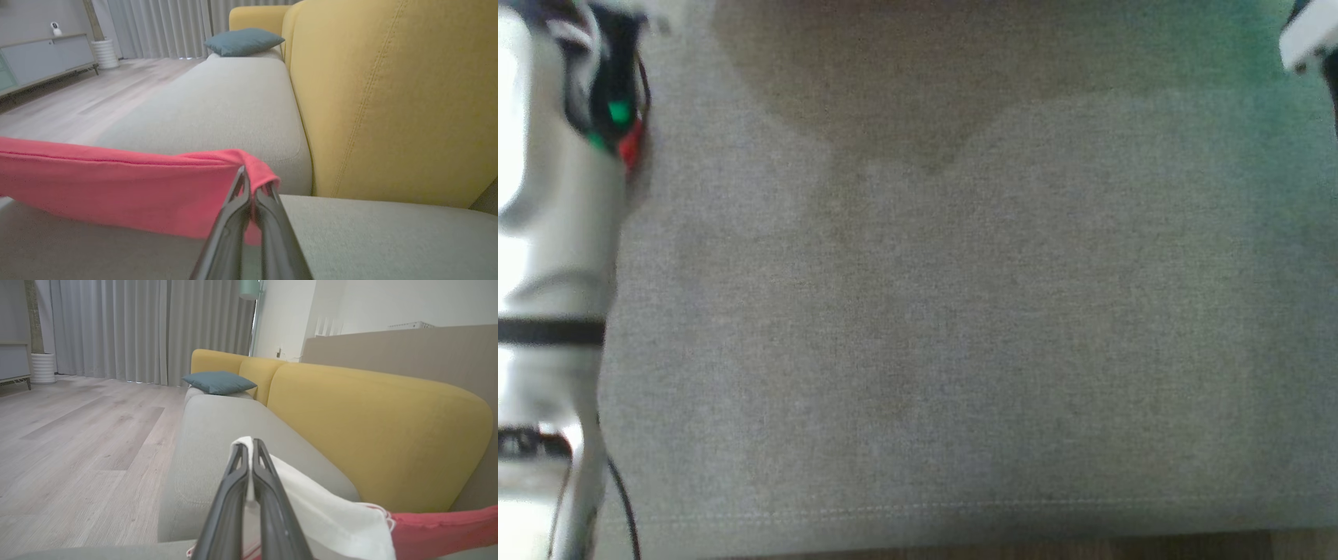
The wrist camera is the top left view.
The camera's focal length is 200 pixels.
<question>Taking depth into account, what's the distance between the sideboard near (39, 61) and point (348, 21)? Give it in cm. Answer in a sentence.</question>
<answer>Taking depth into account, the sideboard near (39, 61) and point (348, 21) are 271.9 centimetres apart.</answer>
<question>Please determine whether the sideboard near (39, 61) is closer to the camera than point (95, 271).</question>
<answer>no</answer>
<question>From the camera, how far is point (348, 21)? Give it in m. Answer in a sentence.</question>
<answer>In this image, the depth of point (348, 21) is roughly 0.342 metres.</answer>
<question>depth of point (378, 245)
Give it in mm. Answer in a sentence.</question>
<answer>Relative to the camera, point (378, 245) sits at a depth of 216 millimetres.</answer>
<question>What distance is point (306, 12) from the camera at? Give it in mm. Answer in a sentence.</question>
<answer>Point (306, 12) has a depth from the camera of 867 millimetres.</answer>
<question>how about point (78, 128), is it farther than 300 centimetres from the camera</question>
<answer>no</answer>
